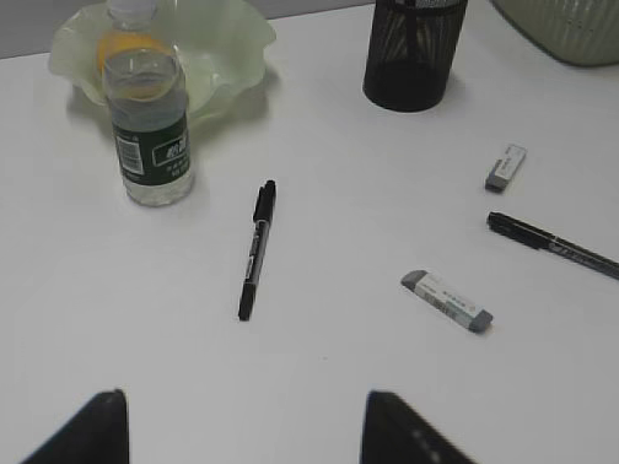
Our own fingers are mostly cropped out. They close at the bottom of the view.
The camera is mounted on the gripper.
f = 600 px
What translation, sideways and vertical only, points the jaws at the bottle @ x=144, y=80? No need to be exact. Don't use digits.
Left by six centimetres / up by five centimetres.
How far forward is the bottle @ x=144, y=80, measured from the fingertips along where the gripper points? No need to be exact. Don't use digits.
Thirty-five centimetres.
